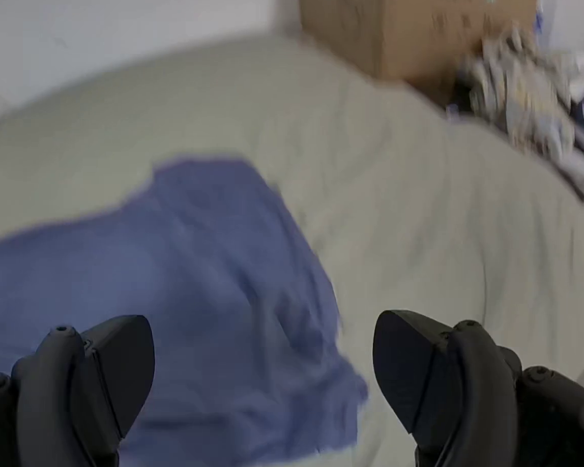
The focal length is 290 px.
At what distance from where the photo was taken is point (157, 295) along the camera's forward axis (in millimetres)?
281

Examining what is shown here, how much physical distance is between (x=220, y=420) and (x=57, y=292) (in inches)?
9.65

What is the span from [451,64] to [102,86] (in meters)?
1.022

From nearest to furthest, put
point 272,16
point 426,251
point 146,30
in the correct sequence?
point 426,251
point 146,30
point 272,16

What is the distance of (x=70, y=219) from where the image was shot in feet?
1.147

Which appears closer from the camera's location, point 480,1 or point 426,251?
point 426,251

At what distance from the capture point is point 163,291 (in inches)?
11.16

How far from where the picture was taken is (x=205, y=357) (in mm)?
248

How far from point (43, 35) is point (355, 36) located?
1098 millimetres

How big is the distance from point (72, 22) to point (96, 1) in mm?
125

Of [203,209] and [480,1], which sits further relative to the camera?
[480,1]

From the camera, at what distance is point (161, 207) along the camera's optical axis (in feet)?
1.097

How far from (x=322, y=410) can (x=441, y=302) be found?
155mm

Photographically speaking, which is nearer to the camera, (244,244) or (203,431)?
(203,431)

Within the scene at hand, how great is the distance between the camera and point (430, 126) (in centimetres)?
45.1

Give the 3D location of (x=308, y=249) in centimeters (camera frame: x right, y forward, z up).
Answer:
(1.7, 31.5, -1.8)

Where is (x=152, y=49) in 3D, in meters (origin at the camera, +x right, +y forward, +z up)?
(-0.505, 0.820, 0.659)

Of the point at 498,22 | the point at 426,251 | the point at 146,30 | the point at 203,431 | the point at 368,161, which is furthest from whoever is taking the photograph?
the point at 146,30

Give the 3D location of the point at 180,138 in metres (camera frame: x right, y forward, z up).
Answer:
(-0.195, 0.459, 0.162)

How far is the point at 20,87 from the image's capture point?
70.7cm

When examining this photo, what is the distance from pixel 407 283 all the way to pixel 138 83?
0.828 metres

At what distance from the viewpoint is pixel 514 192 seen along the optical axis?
347 millimetres

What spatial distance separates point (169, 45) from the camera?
0.831m
